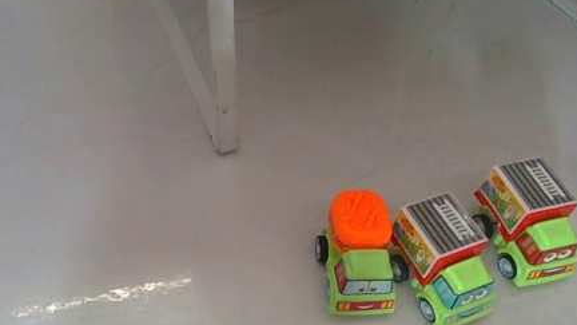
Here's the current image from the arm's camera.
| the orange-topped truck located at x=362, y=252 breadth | 1.1 in |
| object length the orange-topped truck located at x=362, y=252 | 2.2 in |
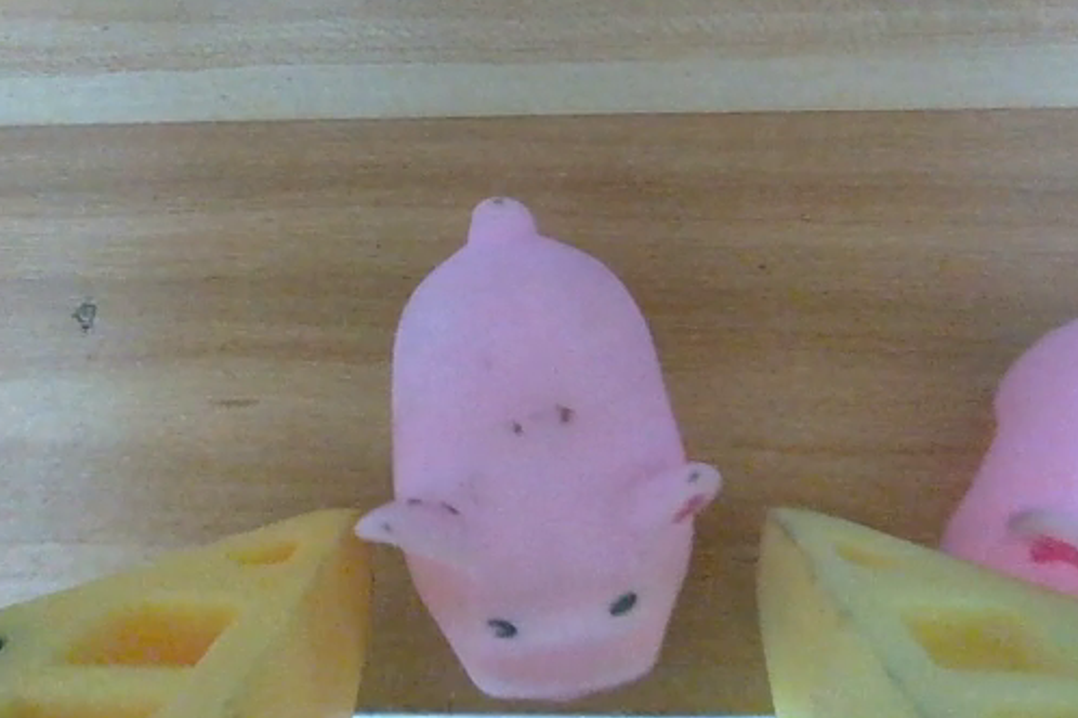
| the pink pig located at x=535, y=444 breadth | 1.2 in |
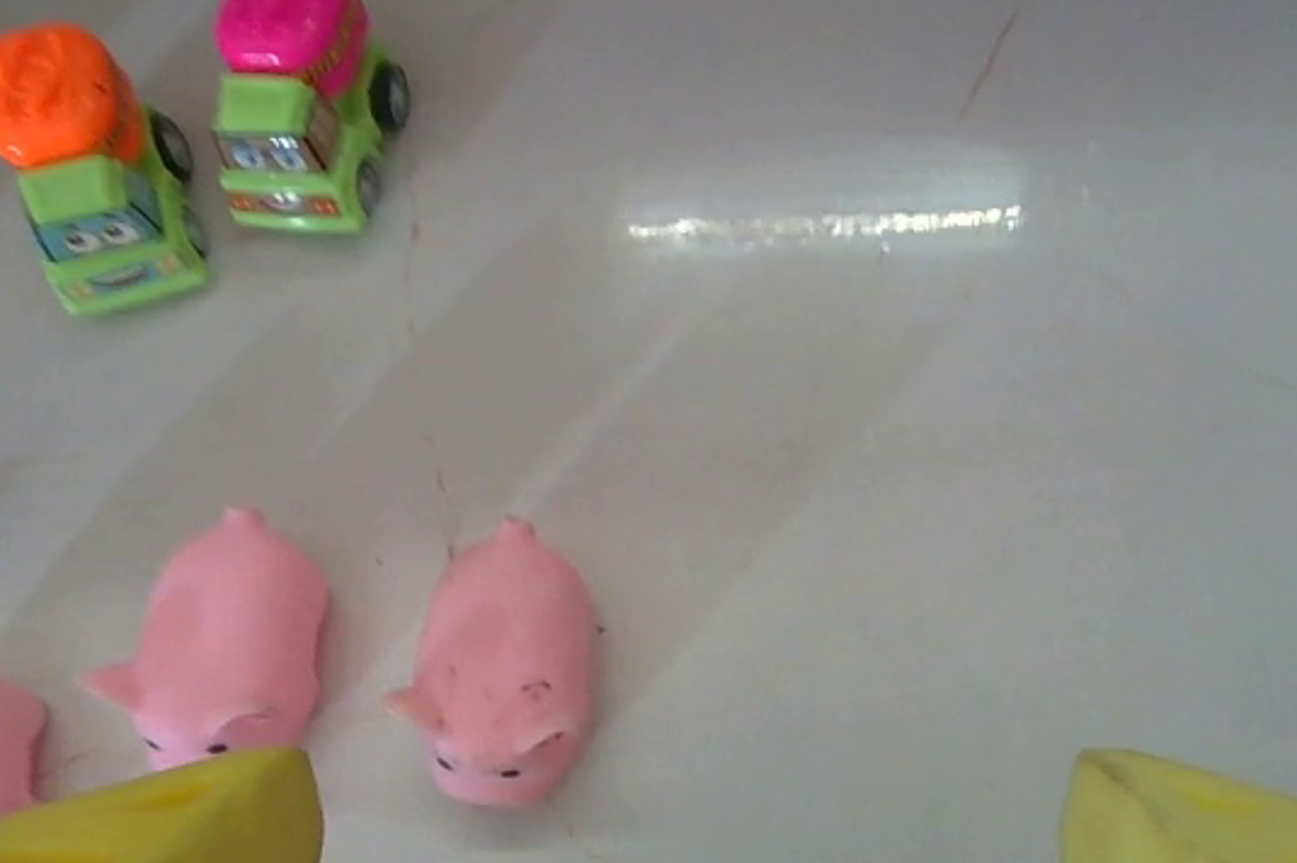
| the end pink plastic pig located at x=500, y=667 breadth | 1.3 in |
